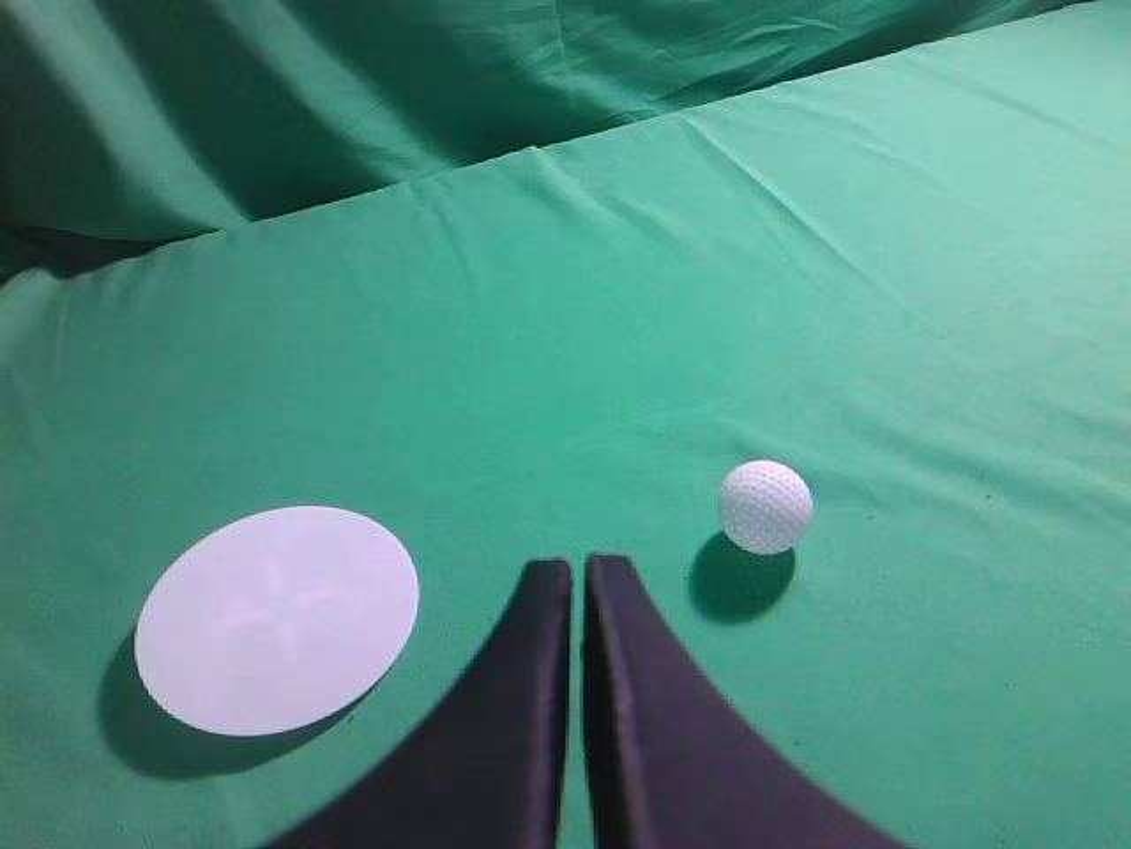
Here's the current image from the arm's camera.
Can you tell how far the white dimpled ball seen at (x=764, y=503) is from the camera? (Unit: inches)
Looks like 14.2 in.

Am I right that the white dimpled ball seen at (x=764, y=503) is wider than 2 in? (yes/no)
No.

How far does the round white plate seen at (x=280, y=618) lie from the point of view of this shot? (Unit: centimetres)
I'd say 38.7 cm.

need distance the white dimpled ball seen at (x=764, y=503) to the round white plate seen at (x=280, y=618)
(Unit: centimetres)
My estimate is 21.7 cm.

